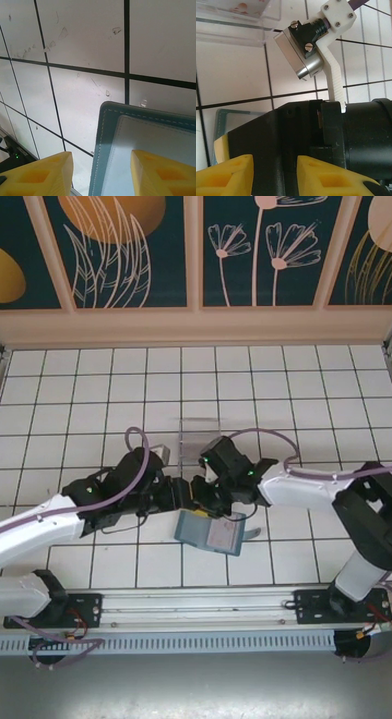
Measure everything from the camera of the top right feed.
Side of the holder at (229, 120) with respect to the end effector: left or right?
left
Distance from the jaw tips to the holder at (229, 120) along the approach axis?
10.6 cm
